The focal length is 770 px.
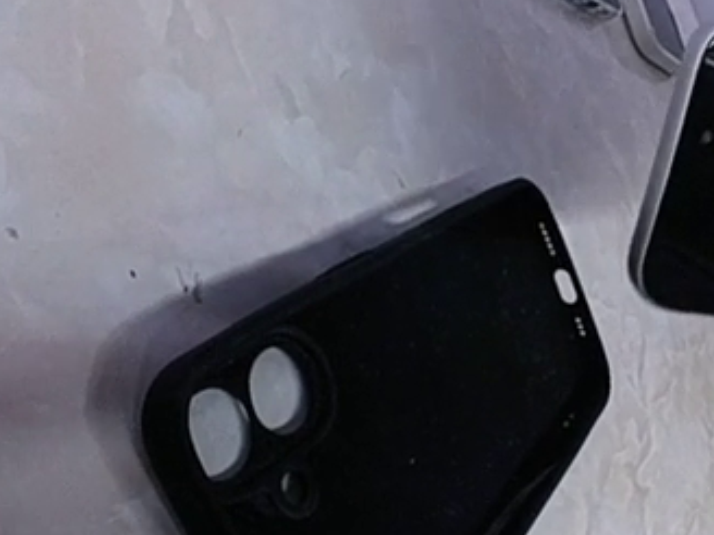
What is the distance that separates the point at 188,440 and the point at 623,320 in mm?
201

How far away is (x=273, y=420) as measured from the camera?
0.473 ft

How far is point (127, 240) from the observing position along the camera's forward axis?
13.3cm

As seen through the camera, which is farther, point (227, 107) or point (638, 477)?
point (638, 477)

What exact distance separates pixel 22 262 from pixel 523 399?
138 mm

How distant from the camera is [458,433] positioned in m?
0.180

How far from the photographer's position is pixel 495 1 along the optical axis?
0.897 feet

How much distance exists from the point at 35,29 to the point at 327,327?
8.2 cm

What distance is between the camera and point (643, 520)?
0.809 feet

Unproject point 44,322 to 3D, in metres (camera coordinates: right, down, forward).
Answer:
(-0.050, 0.009, 0.116)

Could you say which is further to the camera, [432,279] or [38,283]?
[432,279]

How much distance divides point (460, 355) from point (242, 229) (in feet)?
0.221

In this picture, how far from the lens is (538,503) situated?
18.7 centimetres

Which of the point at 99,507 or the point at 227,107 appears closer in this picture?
the point at 99,507

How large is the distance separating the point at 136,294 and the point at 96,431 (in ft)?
0.083

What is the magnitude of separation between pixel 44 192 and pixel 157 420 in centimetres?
4.2

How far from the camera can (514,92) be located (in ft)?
0.860

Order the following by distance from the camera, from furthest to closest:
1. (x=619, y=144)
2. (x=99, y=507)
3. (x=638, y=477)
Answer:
(x=619, y=144)
(x=638, y=477)
(x=99, y=507)

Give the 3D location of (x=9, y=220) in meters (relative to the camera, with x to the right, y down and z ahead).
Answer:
(-0.056, -0.008, 0.116)

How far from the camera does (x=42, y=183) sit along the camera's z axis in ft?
0.401

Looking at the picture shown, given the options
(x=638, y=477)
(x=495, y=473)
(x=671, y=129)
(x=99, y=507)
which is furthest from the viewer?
(x=638, y=477)

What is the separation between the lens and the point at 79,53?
0.440 feet

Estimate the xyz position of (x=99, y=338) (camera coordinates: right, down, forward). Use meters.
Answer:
(-0.043, 0.011, 0.123)
